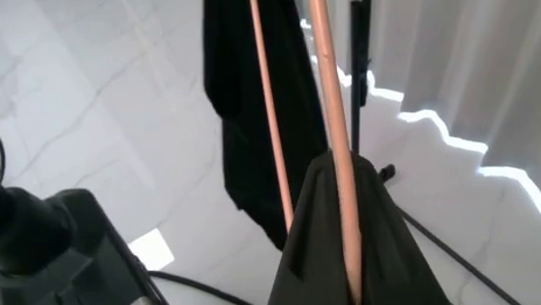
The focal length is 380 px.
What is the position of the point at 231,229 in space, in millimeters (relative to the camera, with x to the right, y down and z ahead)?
(-136, 276, 1354)

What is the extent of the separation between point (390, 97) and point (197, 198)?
0.913m

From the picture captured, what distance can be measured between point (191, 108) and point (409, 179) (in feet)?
3.394

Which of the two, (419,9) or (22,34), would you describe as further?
(22,34)

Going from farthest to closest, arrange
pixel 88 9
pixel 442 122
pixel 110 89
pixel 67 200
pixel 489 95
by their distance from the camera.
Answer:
pixel 88 9 → pixel 110 89 → pixel 442 122 → pixel 489 95 → pixel 67 200

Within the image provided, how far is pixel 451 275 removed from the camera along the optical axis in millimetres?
1108

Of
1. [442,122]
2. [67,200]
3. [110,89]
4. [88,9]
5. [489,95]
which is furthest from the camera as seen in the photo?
[88,9]

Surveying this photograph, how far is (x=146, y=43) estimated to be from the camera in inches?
87.49

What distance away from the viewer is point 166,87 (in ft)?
6.360

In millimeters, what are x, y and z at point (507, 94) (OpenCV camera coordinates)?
(766, -190, 1150)

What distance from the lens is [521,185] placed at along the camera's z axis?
124.7 cm

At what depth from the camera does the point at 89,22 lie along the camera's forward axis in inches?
97.59

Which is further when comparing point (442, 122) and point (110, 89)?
point (110, 89)

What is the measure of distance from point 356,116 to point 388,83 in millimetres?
673

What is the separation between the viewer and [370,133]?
5.015ft

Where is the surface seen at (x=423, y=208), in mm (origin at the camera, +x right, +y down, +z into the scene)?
(543, 197, 1275)

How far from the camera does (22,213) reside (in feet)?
1.363

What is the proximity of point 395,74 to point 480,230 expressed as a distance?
71.8cm

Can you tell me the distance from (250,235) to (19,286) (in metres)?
0.920

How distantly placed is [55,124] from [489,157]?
1912mm

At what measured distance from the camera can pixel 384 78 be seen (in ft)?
5.321

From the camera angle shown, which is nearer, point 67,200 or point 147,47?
point 67,200

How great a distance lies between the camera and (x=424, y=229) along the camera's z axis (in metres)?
1.220
